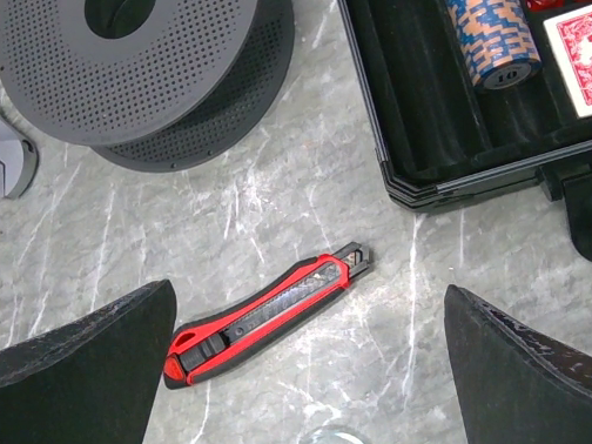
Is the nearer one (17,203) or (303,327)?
(303,327)

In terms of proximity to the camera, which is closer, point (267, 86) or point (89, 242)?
point (267, 86)

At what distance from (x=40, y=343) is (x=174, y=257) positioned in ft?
0.906

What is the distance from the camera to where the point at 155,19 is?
1.078 feet

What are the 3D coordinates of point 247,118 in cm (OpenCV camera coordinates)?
(-3.4, -7.5, 37.1)

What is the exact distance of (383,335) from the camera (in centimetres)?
31.7

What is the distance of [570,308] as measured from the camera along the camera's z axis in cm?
28.6

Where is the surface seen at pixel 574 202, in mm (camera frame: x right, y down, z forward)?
(151, -11, 264)

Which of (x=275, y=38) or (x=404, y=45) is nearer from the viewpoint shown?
(x=404, y=45)

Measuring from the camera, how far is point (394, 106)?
0.997ft

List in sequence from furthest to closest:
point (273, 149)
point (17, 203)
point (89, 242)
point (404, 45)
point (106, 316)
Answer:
point (17, 203), point (89, 242), point (273, 149), point (404, 45), point (106, 316)

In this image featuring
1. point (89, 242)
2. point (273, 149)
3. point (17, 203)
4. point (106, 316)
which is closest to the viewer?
point (106, 316)

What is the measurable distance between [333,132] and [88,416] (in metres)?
0.279

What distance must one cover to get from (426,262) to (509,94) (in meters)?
0.115

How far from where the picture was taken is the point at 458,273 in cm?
30.9

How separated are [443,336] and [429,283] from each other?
0.110ft

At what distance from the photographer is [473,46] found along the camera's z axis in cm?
29.0

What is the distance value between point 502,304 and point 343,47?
0.672 feet

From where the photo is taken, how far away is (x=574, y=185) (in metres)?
0.260

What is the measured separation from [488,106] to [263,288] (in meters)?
0.182

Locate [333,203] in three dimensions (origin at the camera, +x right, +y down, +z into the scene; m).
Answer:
(0.025, -0.012, 0.342)

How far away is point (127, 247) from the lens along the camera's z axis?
384 millimetres

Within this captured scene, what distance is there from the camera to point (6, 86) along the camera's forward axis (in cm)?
35.6
